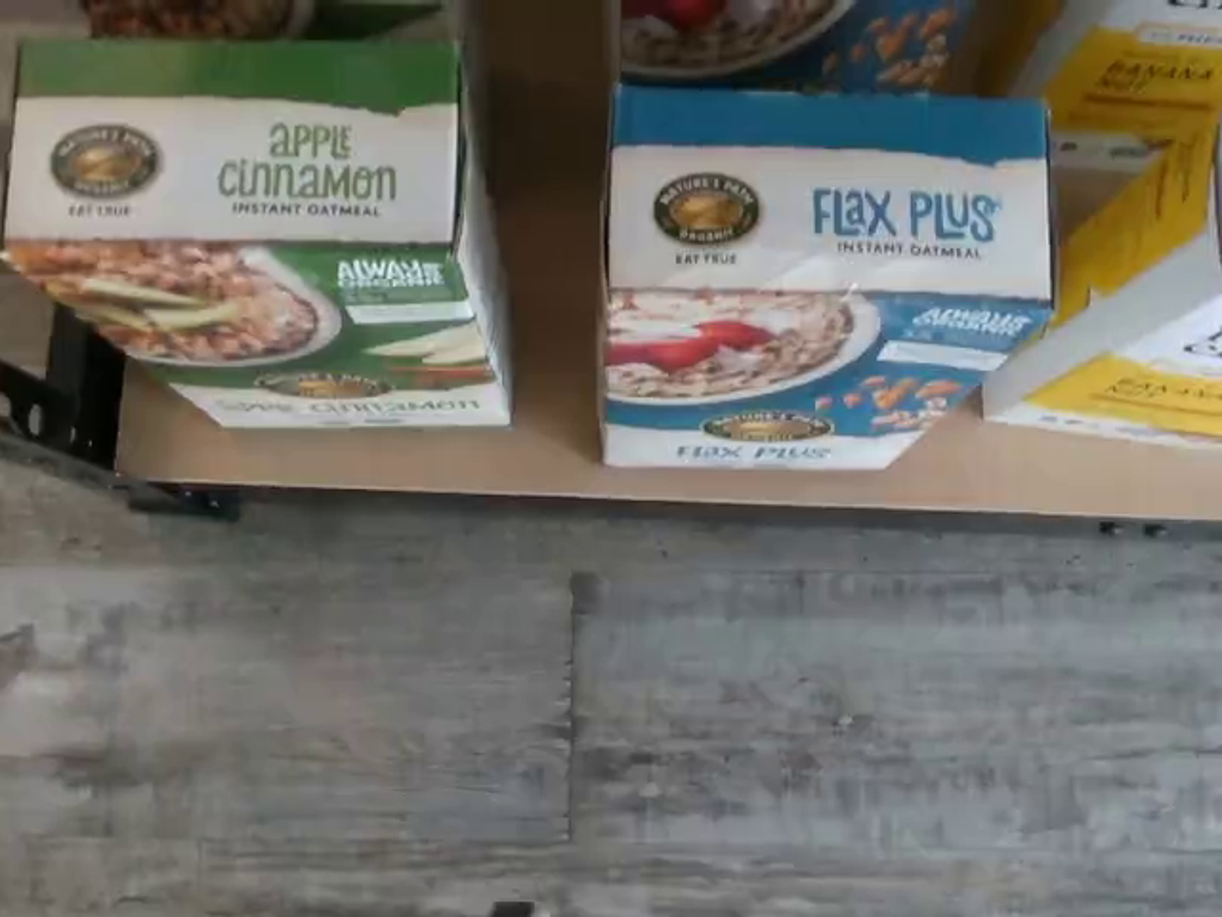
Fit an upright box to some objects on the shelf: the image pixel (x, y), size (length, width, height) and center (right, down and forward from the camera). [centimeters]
1. blue oatmeal box: [797, 281], [12.1, 7.9, 20.8], [5.9, -4.6, 41.8] cm

